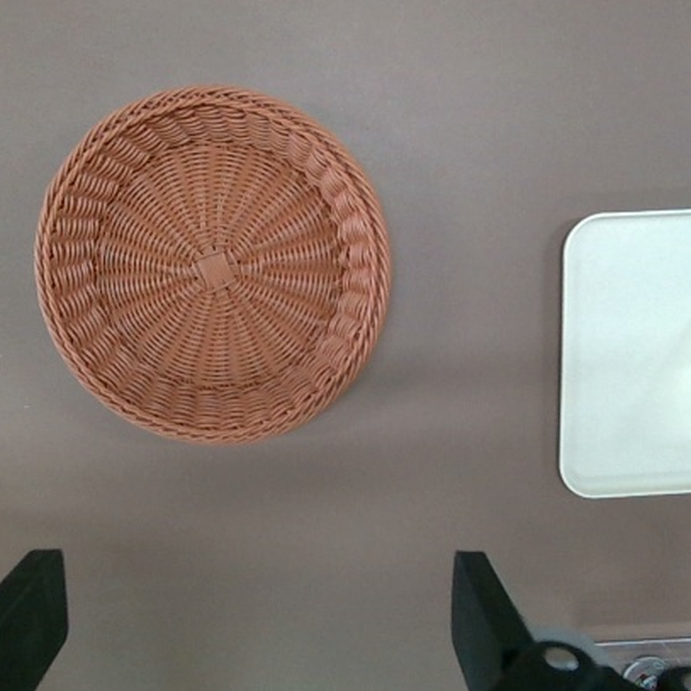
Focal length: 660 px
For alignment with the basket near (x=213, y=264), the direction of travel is left.
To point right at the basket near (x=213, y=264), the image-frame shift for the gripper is up.
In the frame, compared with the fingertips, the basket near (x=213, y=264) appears higher.
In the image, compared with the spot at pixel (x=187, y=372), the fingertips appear lower.
